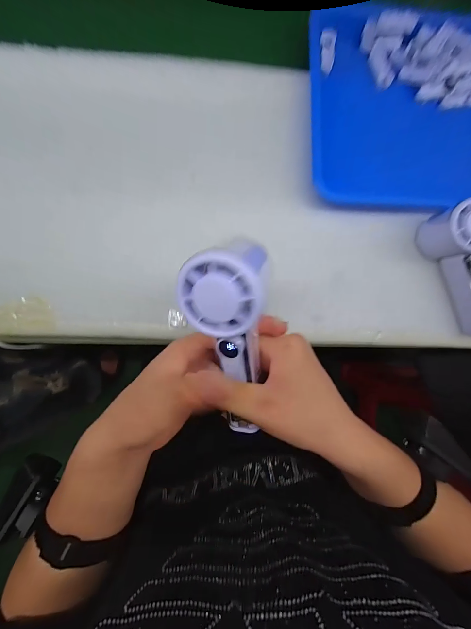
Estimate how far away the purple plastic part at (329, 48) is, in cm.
35.4
